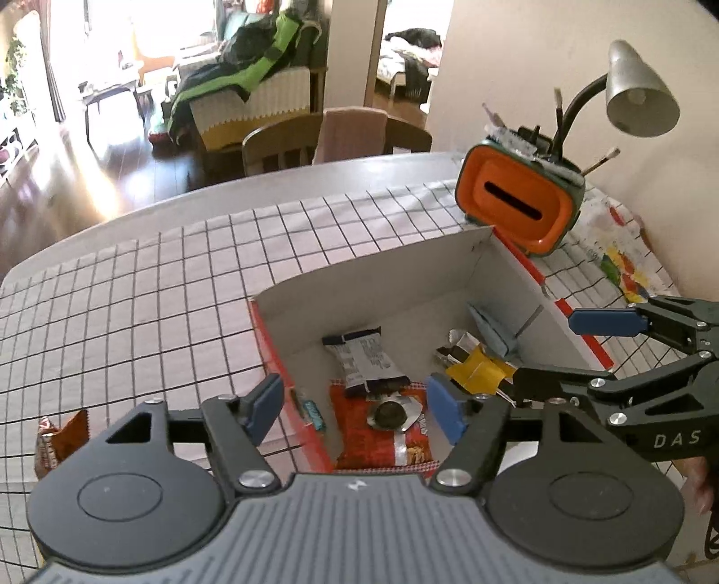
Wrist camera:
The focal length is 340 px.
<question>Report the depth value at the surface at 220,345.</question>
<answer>~35.5 cm.</answer>
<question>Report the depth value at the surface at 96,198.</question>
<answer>~173.3 cm.</answer>
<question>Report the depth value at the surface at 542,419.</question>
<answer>~8.2 cm.</answer>
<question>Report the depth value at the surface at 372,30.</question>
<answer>~160.4 cm.</answer>
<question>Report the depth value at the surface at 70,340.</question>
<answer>~32.3 cm.</answer>
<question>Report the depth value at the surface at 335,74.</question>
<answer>~176.9 cm.</answer>
